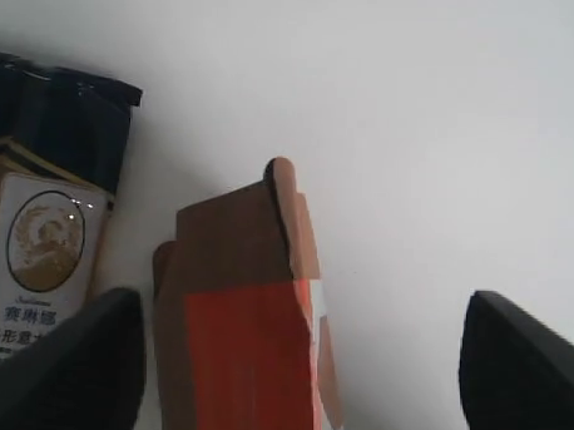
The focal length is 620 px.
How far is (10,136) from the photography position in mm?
278

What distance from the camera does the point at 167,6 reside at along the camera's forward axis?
0.324 metres

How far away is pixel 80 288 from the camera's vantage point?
28.1cm

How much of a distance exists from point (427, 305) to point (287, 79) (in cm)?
14.1

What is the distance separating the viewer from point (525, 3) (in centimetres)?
36.4

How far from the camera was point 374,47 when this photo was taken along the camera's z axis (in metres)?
0.342

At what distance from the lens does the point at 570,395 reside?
0.079m

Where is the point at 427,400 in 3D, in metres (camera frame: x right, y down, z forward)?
(0.072, 0.094, 0.319)

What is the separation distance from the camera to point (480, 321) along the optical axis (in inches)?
4.30

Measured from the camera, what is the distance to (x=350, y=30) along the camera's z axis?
1.118 ft

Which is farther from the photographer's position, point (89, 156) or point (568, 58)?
point (568, 58)

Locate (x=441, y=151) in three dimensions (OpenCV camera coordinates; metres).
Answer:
(0.086, -0.035, 0.340)

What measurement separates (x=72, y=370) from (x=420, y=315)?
0.847 ft

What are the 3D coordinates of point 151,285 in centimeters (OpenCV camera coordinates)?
(-6.6, 3.4, 30.2)

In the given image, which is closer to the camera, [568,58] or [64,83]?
[64,83]

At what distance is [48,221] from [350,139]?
15.6cm

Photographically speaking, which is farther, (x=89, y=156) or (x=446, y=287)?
(x=446, y=287)

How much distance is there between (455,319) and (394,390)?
0.163ft

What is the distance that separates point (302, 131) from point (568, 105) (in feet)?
0.525

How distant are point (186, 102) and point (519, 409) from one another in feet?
0.834

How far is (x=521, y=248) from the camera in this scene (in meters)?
0.340
